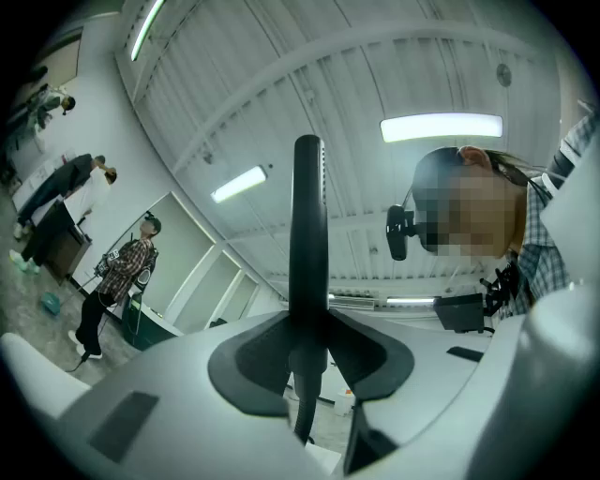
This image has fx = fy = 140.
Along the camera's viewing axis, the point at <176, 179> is 2.2 m out.
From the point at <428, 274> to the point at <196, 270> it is 5.0 m.
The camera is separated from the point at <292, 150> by 1.6 m.
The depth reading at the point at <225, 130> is 1.6 m.
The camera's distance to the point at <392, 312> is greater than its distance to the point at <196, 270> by 0.5 m.
